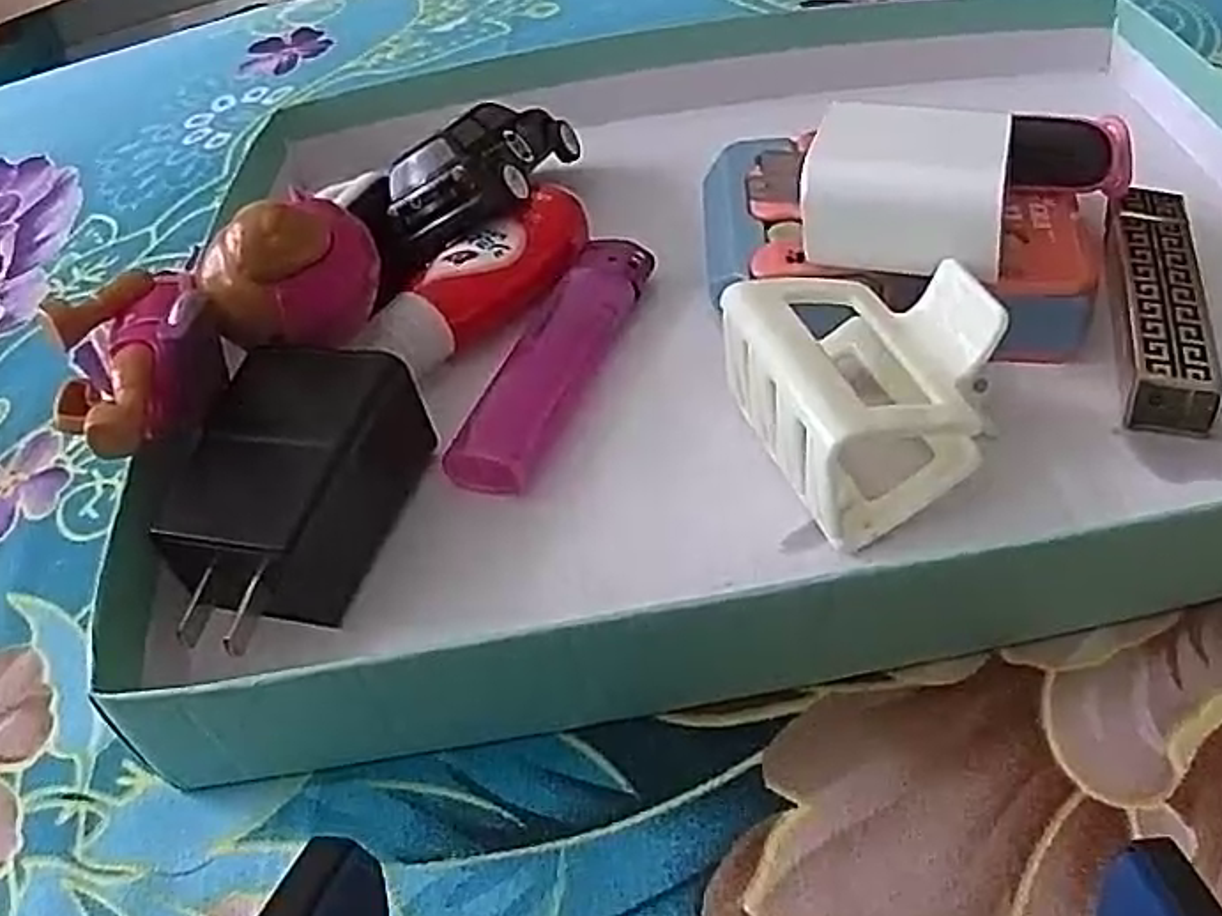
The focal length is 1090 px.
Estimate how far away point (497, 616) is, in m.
0.205
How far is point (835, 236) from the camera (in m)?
0.221
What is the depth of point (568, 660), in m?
0.172
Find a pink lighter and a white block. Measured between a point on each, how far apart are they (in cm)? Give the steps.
Pink lighter: at (557, 359), depth ≈ 24.0 cm
White block: at (901, 191), depth ≈ 21.1 cm
Offset in the image plane ≈ 8.0 cm
Depth offset = 24.0 - 21.1 = 2.9 cm
Distance = √(offset in the image plane² + depth offset²) = √(8.0² + 2.9²) = 8.5 cm
